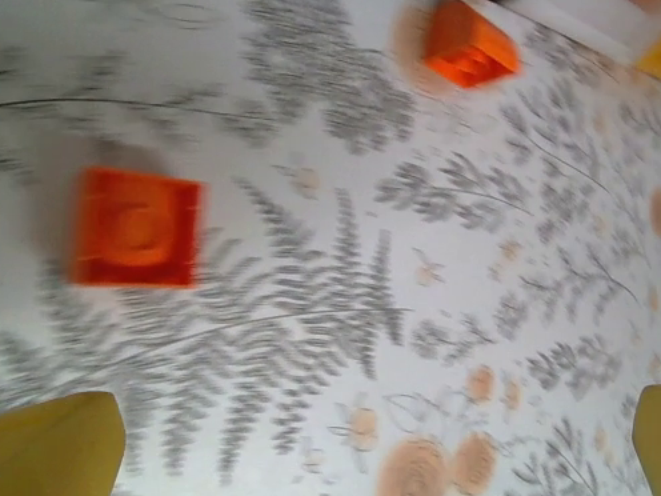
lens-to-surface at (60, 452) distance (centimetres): 8
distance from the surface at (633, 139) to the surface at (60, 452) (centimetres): 39
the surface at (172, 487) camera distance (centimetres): 17
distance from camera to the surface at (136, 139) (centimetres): 16
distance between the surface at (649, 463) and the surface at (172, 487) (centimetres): 14
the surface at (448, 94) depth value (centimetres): 24
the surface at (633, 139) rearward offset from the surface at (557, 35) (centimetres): 5
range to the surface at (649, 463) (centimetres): 9
